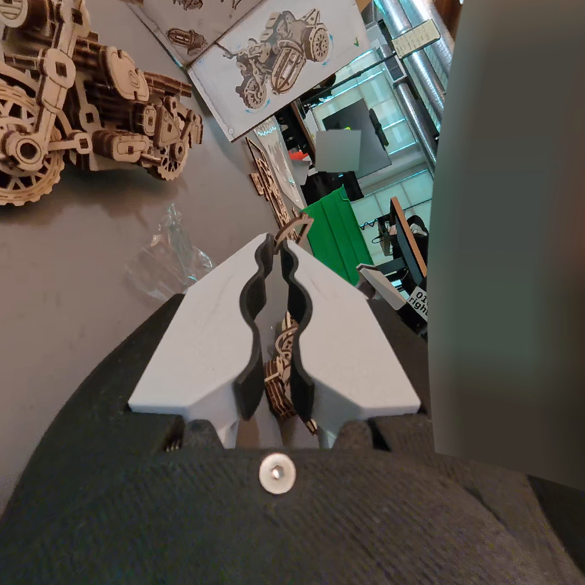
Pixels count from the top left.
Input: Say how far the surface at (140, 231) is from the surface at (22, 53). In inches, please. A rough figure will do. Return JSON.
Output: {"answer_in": 3}
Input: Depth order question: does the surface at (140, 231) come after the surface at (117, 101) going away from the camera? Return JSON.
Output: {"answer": true}
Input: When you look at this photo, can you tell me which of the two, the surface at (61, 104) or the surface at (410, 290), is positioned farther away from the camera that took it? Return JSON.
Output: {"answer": "surface at (410, 290)"}
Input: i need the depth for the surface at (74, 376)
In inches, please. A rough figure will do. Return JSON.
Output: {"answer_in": 4}
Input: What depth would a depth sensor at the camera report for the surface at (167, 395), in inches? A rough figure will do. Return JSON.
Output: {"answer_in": 3}
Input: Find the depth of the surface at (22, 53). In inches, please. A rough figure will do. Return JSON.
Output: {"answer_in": 3}
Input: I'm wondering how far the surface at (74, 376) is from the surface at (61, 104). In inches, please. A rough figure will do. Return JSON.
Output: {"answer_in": 3}
